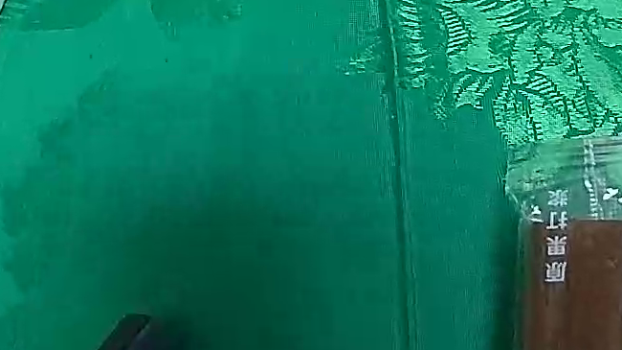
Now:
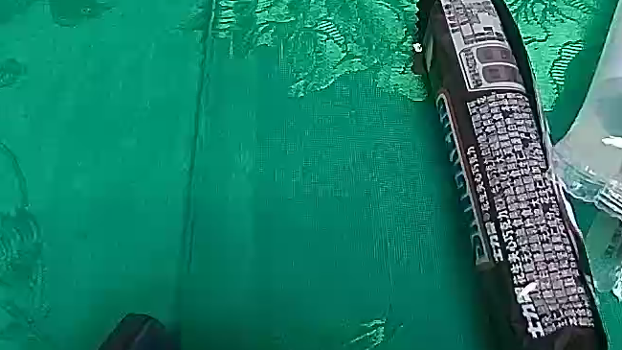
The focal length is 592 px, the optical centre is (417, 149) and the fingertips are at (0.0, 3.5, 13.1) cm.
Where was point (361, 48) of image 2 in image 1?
[585, 121]
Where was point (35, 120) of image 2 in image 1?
[164, 184]
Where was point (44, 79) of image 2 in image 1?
[161, 115]
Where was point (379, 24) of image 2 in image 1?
[602, 88]
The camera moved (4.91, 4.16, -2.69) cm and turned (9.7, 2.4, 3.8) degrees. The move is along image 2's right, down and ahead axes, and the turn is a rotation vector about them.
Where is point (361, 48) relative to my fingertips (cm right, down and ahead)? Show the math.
Match in image 1: (585, 121)
Lens distortion: small
Without the rotation = (585, 121) rotated by (-9.7, -2.4, -3.8) degrees = (560, 211)
Parallax in x = 560 - 361 = 199 px
Pixels from centre = 560 - 417 = 143 px
Depth = (focal length × move right - pixels from centre × move ahead) / parallax = (592 × 4.91 - 143 × (-2.69)) / 199 = (2906.72 - (-384.67)) / 199 = 3291.39 / 199 = 16.5 cm
Right of the camera = (x - centre x) × depth / focal length = (361 - 417) × 16.5 / 592 = -1.6 cm
Down from the camera = (y - centre y) × depth / focal length = (48 - 149) × 16.5 / 592 = -2.8 cm
Offset = (right, down, depth) - fingertips = (-1.6, -2.8, 16.5) - (0.0, 3.5, 13.1) = (-1.6, -6.3, 3.4) cm
Between the fingers? no
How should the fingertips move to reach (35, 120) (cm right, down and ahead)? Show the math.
Match in image 1: (164, 184)
Lens distortion: large, but it has little effect on this depth
Without the rotation = (164, 184) rotated by (-9.7, -2.4, -3.8) degrees = (133, 307)
Parallax in y = 307 - 120 = 187 px
Pixels from centre = 307 - 149 = 158 px
Depth = (focal length × move down - pixels from centre × move ahead) / parallax = (592 × 4.16 - 158 × (-2.69)) / 187 = (2462.72 - (-425.02)) / 187 = 2887.74 / 187 = 15.4 cm
Right of the camera ≈ -11.7 cm
Down from the camera ≈ -0.9 cm
Offset = (right, down, depth) - fingertips = (-11.7, -0.9, 15.4) - (0.0, 3.5, 13.1) = (-11.7, -4.4, 2.3) cm
Between the fingers? no
